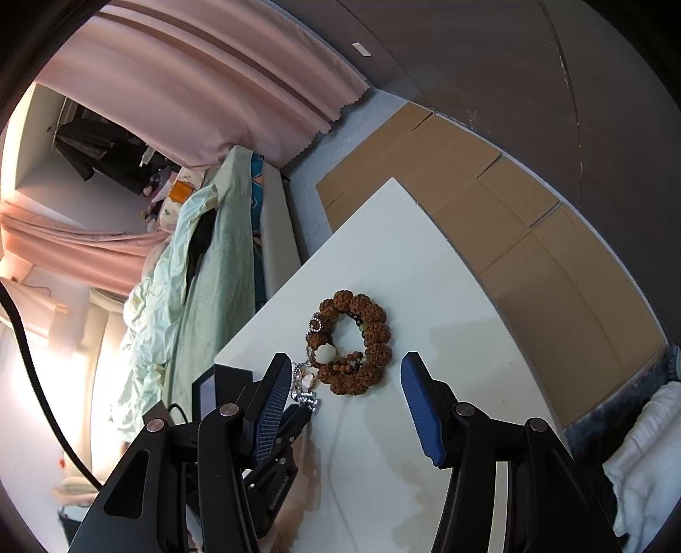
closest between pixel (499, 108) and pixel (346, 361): pixel (346, 361)
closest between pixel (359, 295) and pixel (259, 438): pixel (259, 438)
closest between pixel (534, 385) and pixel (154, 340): pixel (534, 385)
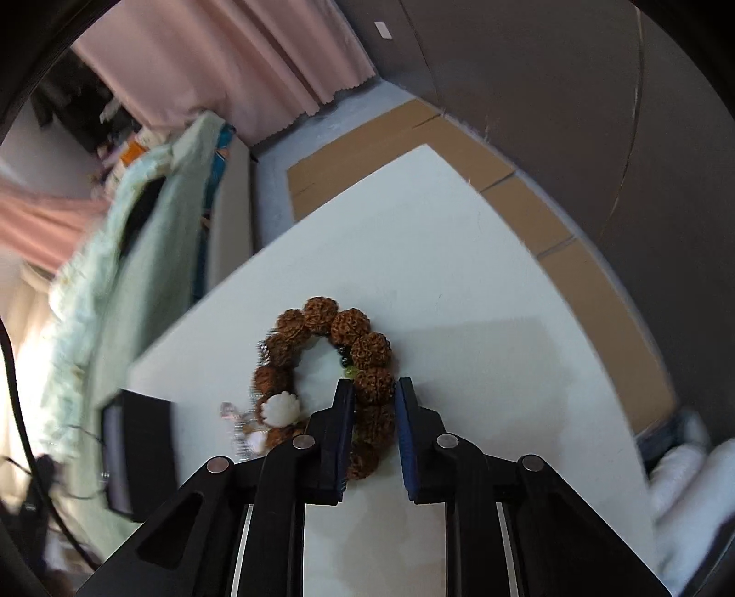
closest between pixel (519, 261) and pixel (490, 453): pixel (490, 453)
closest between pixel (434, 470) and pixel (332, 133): pixel (434, 470)
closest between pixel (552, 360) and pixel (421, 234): pixel (552, 360)
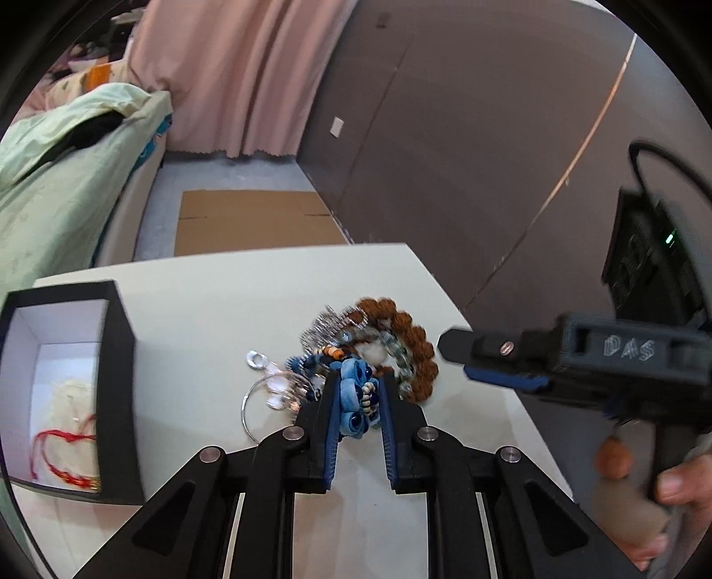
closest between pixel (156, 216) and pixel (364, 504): pixel (364, 504)
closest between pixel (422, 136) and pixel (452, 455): pixel (452, 455)
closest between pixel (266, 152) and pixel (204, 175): pixel (204, 175)
